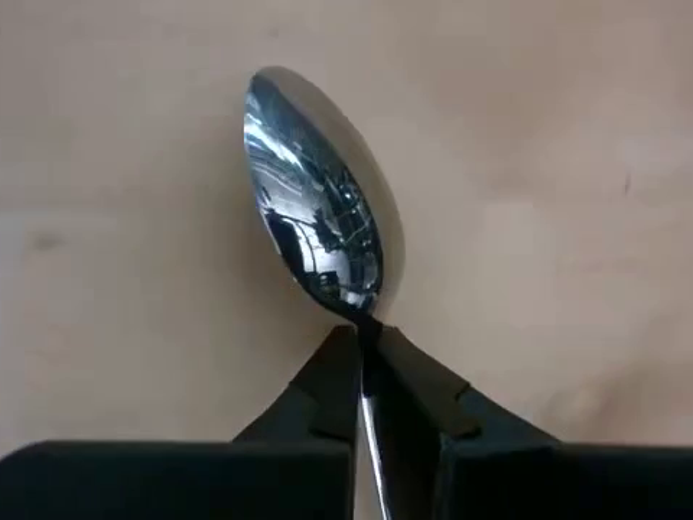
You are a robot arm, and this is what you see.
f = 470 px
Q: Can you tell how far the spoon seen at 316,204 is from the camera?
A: 93 mm
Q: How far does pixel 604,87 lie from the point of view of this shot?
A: 124 mm
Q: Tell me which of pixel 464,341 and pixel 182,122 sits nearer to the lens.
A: Pixel 182,122
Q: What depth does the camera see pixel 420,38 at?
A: 108 mm
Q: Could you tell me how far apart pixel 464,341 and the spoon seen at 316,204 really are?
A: 59 mm
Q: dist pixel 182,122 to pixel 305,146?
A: 28 mm
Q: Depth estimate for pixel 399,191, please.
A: 112 mm
